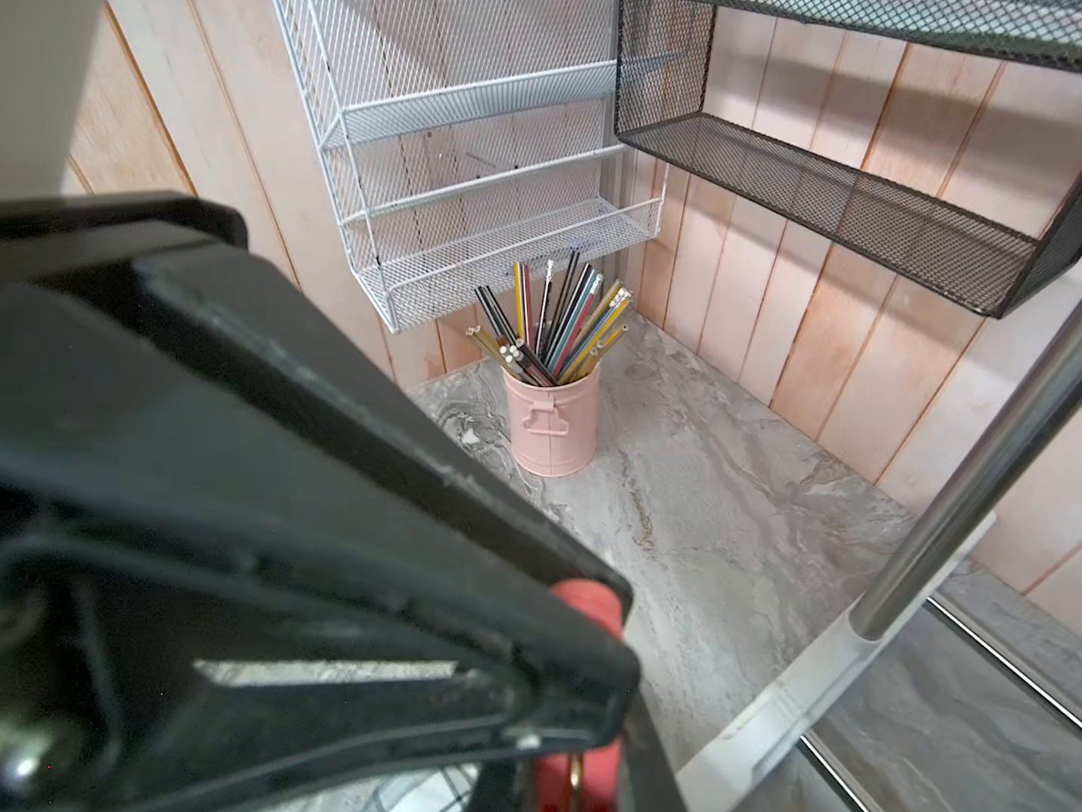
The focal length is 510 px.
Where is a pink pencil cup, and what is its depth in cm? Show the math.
Position in the image: (552, 413)
Endpoints: (510, 422), (598, 423)
Size in the image = √((598 − 510)² + (423 − 422)²) = 88 px
Actual size ≈ 8.6 cm
Distance = focal length × actual size ÷ size in the image = 510 × 8.6 ÷ 88 = 49.8 cm
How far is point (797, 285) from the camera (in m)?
0.552
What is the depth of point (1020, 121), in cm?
36.0
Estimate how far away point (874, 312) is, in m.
0.495
